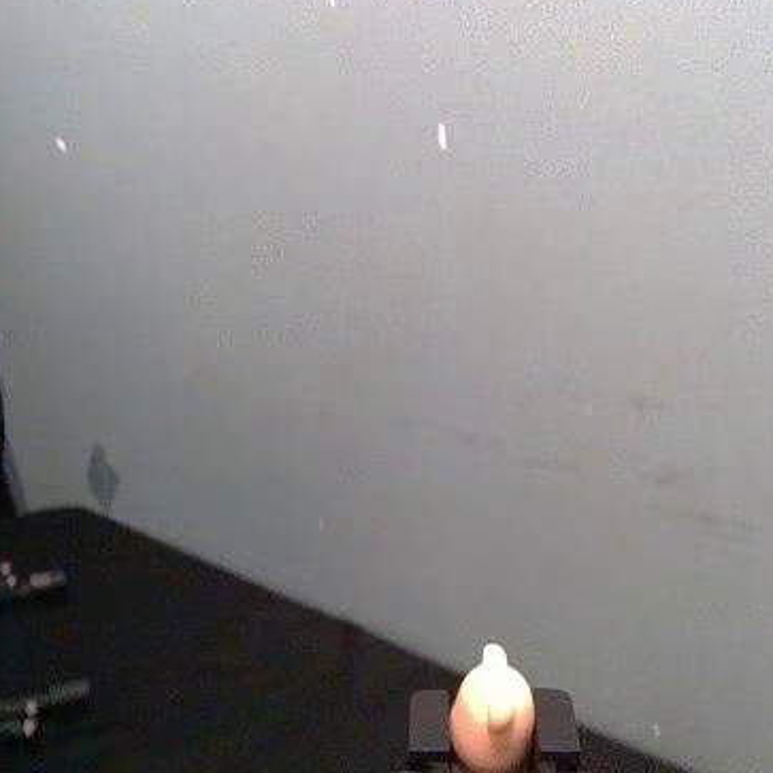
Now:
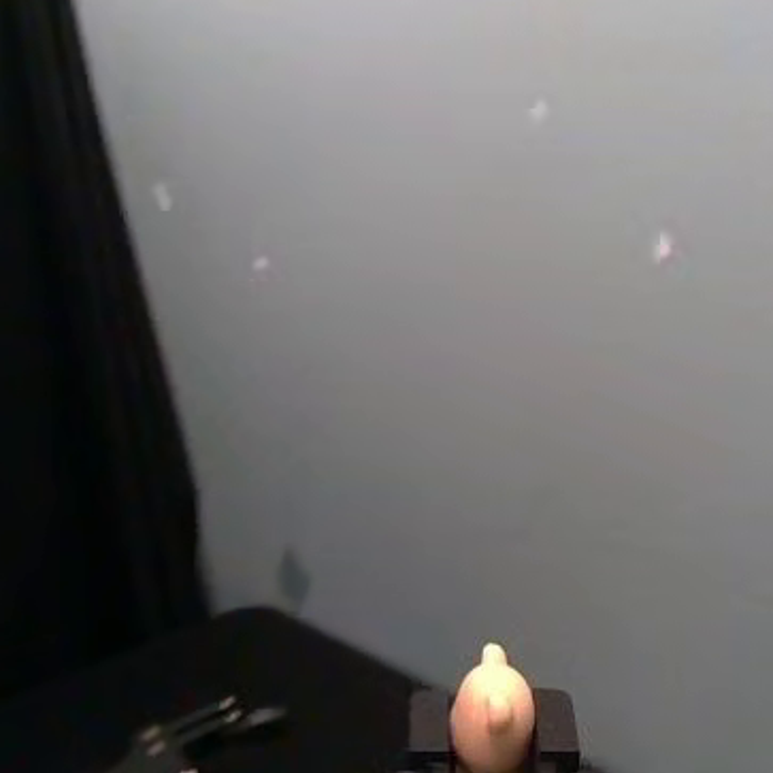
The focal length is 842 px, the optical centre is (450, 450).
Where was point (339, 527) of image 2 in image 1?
[146, 422]
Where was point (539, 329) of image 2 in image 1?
[330, 216]
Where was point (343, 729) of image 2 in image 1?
[146, 616]
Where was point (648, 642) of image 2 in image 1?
[429, 516]
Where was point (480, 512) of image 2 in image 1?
[279, 400]
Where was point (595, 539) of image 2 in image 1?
[382, 422]
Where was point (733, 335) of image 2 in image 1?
[498, 222]
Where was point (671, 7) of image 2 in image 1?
out of view
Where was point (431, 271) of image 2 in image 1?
[228, 157]
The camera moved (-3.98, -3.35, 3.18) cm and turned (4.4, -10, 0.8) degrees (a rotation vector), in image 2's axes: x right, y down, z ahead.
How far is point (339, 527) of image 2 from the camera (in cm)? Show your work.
In image 1: (146, 422)
Lens distortion: small
With the camera's turn undone = (146, 422) rotated by (-4.4, 10, -0.8) degrees = (304, 490)
Parallax in y = 490 - 527 = -37 px
Pixels from centre = 490 - 450 = 40 px
Depth = (focal length * move down - pixels from centre * move ahead) / parallax = (842 * (-3.35) - 40 * 3.18) / (-37) = (-2820.7 - 127.2) / (-37) = -2947.9 / (-37) = 79.7 cm
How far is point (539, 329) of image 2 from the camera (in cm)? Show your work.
In image 1: (330, 216)
Lens distortion: small
With the camera's turn undone = (330, 216) rotated by (-4.4, 10, -0.8) degrees = (476, 287)
Parallax in x = 476 - 539 = -63 px
Pixels from centre = 476 - 450 = 26 px
Depth = (focal length * move right - pixels from centre * move ahead) / parallax = (842 * (-3.98) - 26 * 3.18) / (-63) = (-3351.16 - 82.68) / (-63) = -3433.84 / (-63) = 54.5 cm
